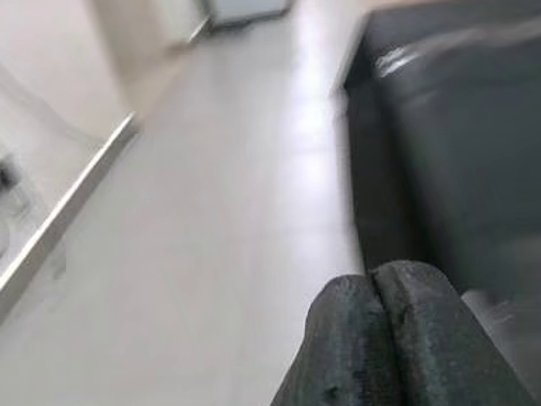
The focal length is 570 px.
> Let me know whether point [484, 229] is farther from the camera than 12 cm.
yep
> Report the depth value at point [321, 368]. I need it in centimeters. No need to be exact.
7 cm
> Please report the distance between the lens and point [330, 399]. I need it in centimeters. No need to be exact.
6 cm
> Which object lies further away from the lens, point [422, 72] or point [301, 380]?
point [422, 72]
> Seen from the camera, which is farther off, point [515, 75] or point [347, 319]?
point [515, 75]
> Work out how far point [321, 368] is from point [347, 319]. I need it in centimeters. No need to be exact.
1 cm
